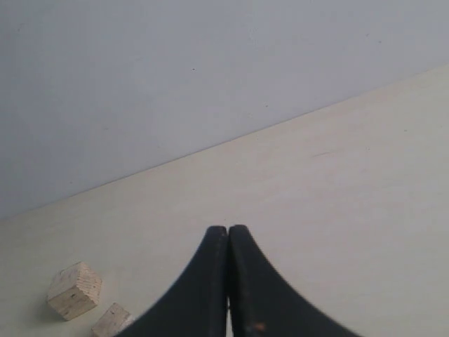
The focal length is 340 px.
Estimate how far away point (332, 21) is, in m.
0.547
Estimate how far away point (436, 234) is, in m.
0.347
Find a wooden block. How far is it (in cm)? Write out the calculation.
Position in the image: (74, 293)
Edges: (57, 274), (91, 308)
Apparent span = sqrt((91 - 57)^2 + (308 - 274)^2) = 48 px
Actual span: about 6.9 cm
Distance = focal length * actual span / apparent span = 340 * 6.9 / 48 = 48.9 cm
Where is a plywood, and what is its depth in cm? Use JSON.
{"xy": [339, 189], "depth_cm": 45.7}
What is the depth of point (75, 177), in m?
0.806
